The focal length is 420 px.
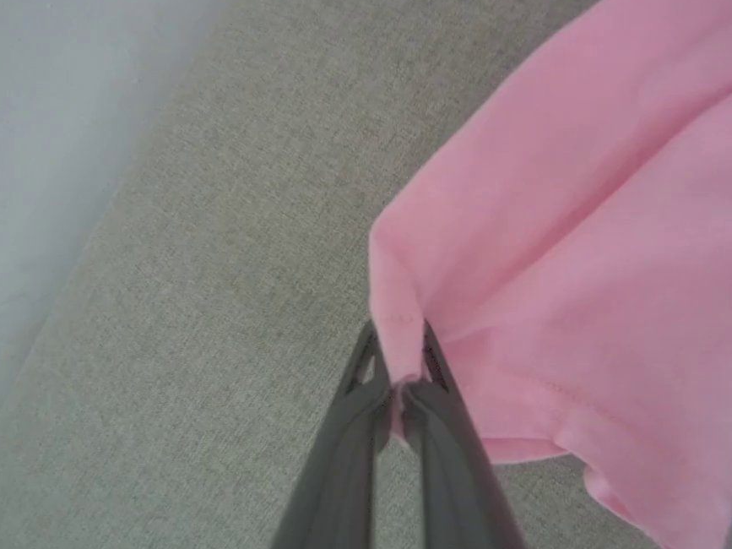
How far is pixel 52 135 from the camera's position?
258mm

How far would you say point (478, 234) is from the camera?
0.426 ft

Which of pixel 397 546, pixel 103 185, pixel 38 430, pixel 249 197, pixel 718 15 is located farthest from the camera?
pixel 103 185

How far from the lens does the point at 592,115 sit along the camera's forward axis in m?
0.121

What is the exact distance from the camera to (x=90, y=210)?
31.0cm

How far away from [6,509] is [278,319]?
0.196 metres

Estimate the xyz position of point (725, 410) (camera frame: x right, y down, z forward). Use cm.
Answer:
(10.3, 3.9, 10.7)

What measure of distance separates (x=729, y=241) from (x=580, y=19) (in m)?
0.082

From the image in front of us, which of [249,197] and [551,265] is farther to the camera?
[249,197]

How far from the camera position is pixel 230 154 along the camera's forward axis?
0.612ft

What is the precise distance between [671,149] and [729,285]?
1.68 inches

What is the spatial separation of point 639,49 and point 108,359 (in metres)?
0.246

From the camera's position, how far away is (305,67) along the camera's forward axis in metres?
0.176

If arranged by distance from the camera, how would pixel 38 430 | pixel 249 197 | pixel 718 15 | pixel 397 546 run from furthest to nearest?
pixel 38 430 > pixel 249 197 > pixel 397 546 > pixel 718 15

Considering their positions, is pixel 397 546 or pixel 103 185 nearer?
pixel 397 546

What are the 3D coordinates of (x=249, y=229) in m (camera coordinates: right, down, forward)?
(-0.048, -0.019, 0.178)

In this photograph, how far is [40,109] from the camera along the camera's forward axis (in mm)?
244

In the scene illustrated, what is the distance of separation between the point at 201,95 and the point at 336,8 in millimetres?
74

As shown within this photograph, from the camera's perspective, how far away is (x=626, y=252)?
0.113 meters

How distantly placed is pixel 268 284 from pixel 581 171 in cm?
12.3

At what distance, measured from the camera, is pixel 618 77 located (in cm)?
11.8

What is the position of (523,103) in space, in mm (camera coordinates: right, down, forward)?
(50, -55, 126)

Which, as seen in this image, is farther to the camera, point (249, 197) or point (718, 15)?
point (249, 197)
